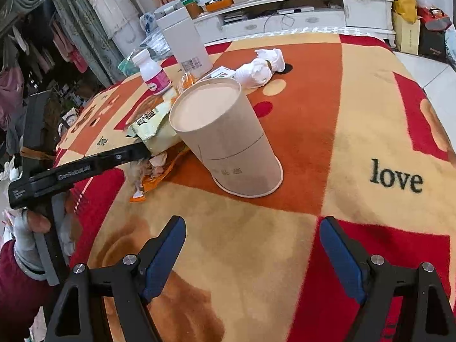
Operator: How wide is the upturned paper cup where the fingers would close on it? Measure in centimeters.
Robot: A gripper closing on the upturned paper cup needs an opening of about 4.9 cm.
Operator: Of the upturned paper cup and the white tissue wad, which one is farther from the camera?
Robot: When the white tissue wad and the upturned paper cup are compared by camera distance, the farther is the white tissue wad.
